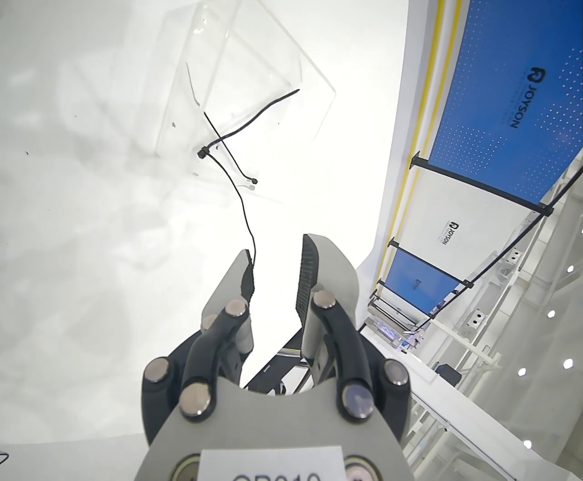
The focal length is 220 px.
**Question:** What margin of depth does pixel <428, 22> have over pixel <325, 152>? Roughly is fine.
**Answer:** Approximately 807mm.

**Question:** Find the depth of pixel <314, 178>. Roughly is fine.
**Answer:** Its depth is about 280mm.

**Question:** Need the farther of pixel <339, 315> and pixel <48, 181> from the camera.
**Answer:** Pixel <48, 181> is the farther one.

